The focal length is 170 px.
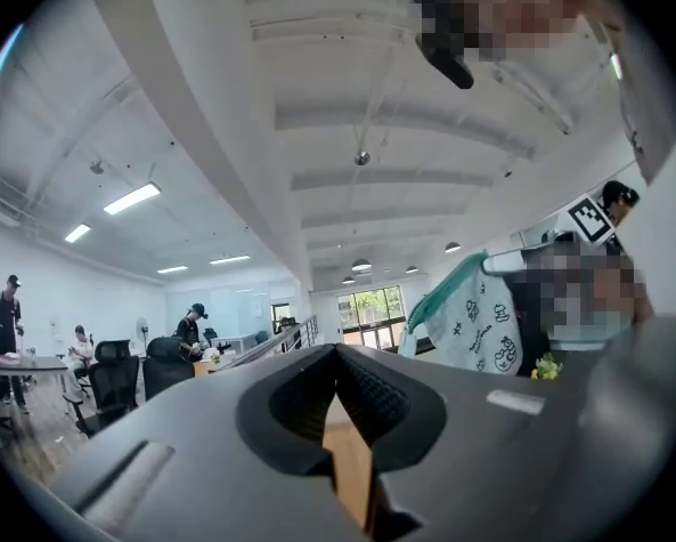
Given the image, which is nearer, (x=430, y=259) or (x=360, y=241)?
(x=360, y=241)

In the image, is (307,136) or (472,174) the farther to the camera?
(472,174)

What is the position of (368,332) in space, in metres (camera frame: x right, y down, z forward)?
(1.259, 2.539, 6.825)

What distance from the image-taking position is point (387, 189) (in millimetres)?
3982

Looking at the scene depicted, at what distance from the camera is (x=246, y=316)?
4955mm

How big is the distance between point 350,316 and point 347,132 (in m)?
6.159

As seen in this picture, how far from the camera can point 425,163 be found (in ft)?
10.355

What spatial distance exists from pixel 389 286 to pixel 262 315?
198.53 inches

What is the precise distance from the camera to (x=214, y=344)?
431.2cm

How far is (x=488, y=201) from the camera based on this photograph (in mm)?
4227

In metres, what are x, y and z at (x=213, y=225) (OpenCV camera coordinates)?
(-3.257, -1.168, 3.834)

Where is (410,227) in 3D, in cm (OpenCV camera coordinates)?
(274.4, -161.3, 605.1)

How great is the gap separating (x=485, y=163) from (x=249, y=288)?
766.5 centimetres

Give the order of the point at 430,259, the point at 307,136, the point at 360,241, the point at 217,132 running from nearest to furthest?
1. the point at 217,132
2. the point at 307,136
3. the point at 360,241
4. the point at 430,259

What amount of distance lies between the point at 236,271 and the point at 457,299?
20.181ft

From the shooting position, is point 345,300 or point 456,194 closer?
point 456,194

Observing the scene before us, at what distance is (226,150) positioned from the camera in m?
0.760

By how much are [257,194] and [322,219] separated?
356.5 centimetres

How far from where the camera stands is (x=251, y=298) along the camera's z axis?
16.823 ft

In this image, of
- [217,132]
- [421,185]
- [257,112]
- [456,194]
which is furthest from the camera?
[456,194]

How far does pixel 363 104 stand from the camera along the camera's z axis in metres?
1.759

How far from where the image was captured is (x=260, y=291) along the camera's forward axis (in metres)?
5.248

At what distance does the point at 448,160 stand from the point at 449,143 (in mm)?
572
